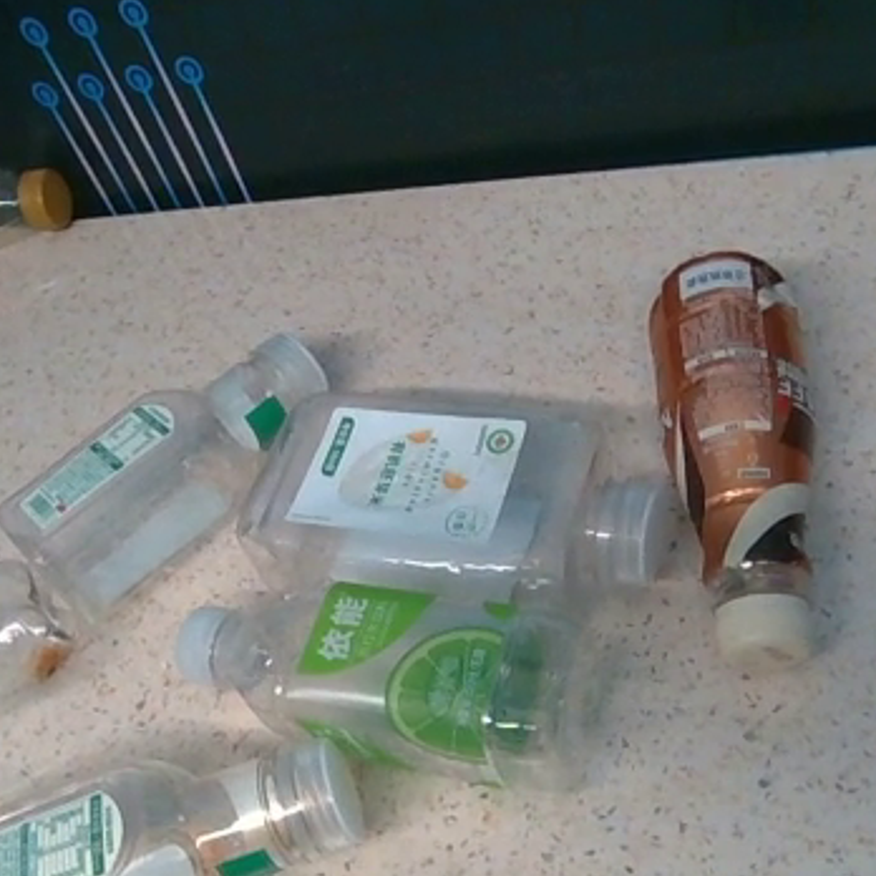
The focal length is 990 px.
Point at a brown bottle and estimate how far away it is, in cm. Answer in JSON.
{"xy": [738, 446], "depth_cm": 35.8}
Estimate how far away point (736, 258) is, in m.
0.393
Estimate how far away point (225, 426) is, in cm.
45.7
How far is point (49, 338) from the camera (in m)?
0.616
